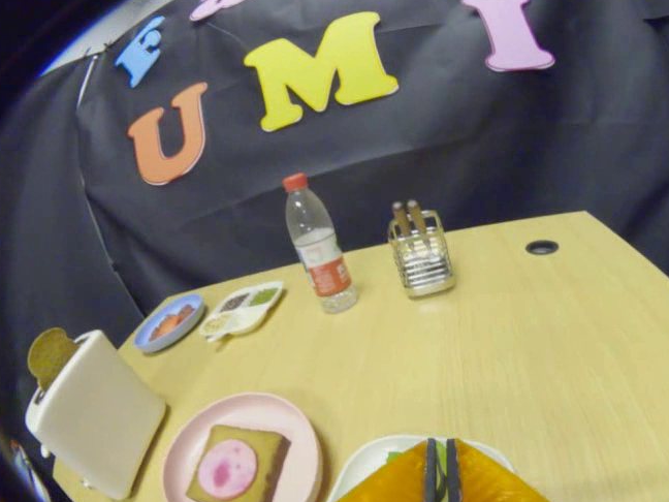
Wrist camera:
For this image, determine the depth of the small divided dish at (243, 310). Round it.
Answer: Depth: 0.62 meters.
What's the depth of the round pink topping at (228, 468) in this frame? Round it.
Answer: 0.23 meters or so.
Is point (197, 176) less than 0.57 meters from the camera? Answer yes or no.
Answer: no
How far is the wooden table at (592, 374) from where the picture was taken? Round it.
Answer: About 0.21 meters from the camera.
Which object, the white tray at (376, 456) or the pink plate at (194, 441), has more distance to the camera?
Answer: The pink plate is deeper.
